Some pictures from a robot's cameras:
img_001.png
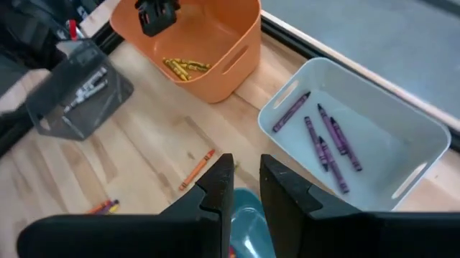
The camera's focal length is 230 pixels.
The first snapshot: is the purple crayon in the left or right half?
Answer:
Right
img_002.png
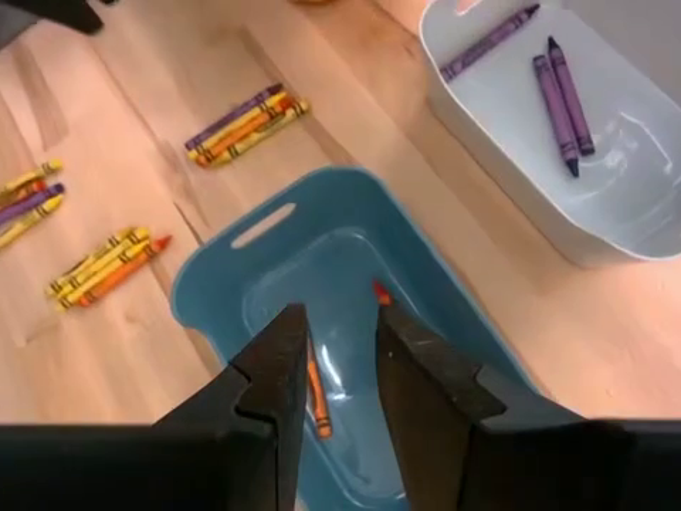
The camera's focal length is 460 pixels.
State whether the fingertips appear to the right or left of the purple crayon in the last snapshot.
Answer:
Left
